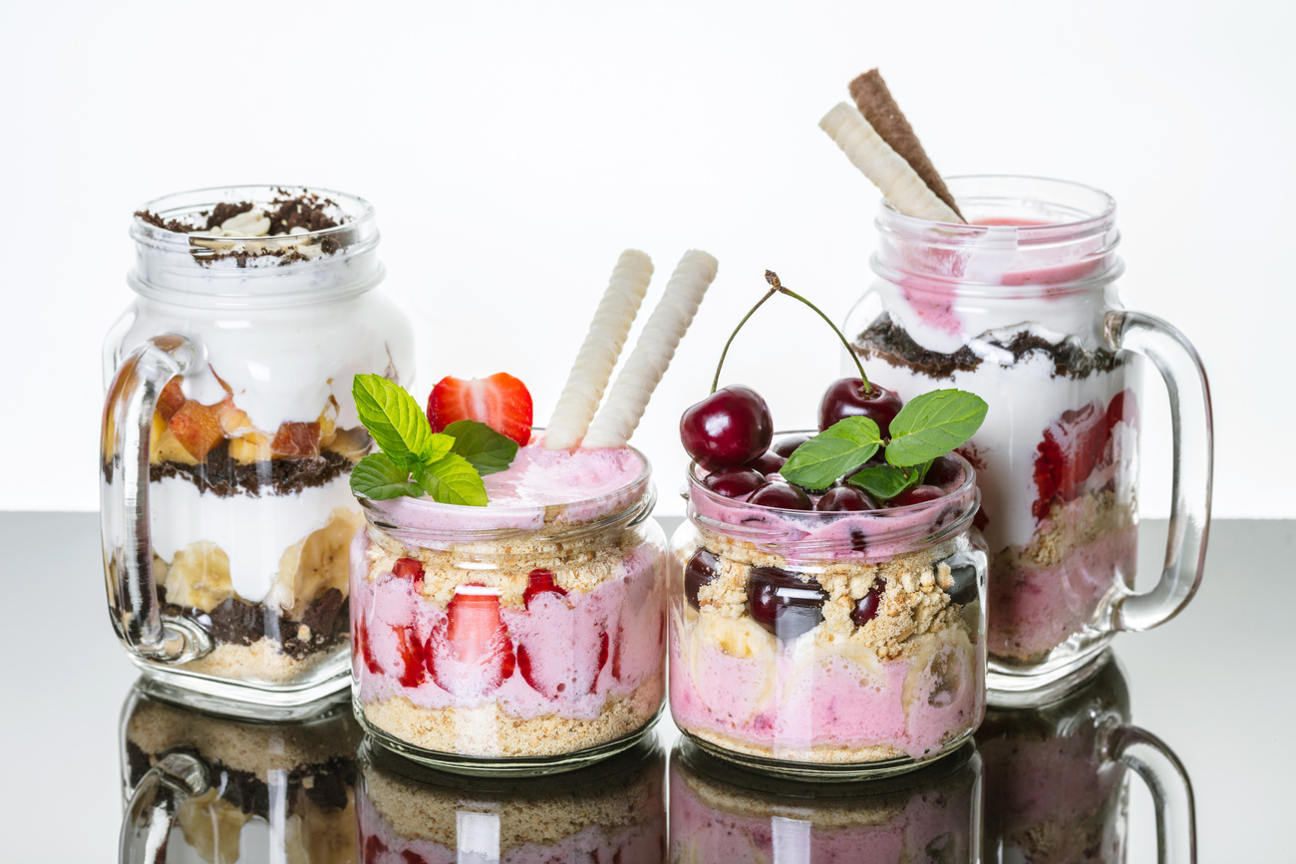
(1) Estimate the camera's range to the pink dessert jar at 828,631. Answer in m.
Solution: ~0.544m
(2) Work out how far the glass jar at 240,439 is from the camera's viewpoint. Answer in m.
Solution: ~0.589m
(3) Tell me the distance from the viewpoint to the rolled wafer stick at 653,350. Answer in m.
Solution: ~0.591m
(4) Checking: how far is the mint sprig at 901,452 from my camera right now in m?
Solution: ~0.548m
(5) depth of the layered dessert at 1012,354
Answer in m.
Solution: ~0.589m
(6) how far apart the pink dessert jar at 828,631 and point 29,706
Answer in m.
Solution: ~0.233m
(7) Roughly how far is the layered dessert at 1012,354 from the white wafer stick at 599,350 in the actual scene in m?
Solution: ~0.107m
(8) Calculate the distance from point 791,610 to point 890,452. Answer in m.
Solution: ~0.045m
